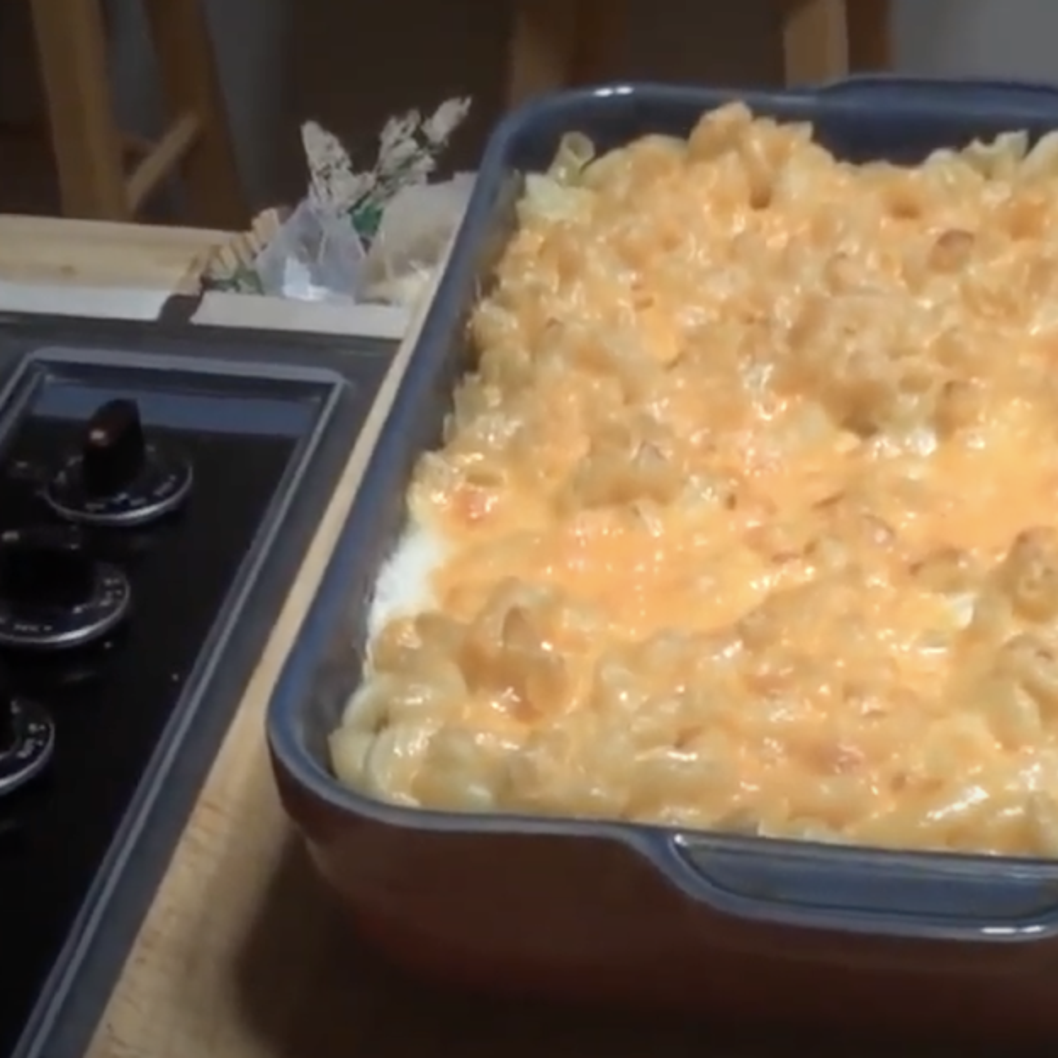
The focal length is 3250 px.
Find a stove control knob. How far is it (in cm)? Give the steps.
Pixel: (119, 472)
Edge pixels: (46, 488), (185, 457)
Size in the image = sqrt((185 - 46)^2 + (488 - 457)^2) = 142 px
Real size: about 4.3 cm
Distance = focal length * real size / size in the image = 3250 * 4.3 / 142 = 98.4 cm
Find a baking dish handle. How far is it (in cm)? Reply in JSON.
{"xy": [885, 890], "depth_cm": 74.3}
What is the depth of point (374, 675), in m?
0.841
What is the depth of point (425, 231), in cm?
114.5
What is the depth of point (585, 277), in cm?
98.7
